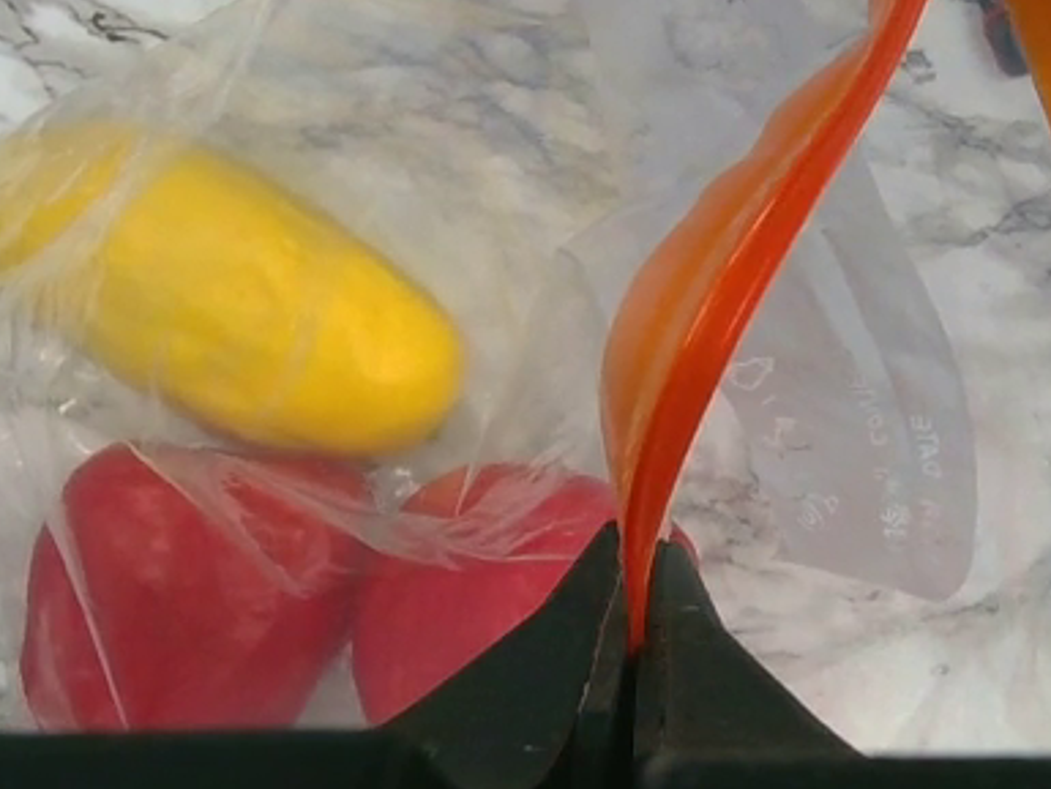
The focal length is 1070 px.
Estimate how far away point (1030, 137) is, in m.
0.375
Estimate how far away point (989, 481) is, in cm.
36.4
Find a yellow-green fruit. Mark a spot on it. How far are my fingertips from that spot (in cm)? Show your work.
Where the fingertips would meet: at (638, 566), depth: about 14.9 cm
Yellow-green fruit: at (225, 296), depth: about 24.0 cm
Forward = object depth - fingertip depth = 24.0 - 14.9 = 9.1 cm
Right of the fingertips: about -9.7 cm
Down from the fingertips: about -4.9 cm
Total distance = sqrt(forward^2 + right^2 + down^2) = sqrt(9.1^2 + (-9.7)^2 + (-4.9)^2) = 14.2 cm
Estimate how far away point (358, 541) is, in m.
0.266
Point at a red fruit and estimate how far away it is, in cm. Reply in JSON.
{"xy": [219, 593], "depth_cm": 24.1}
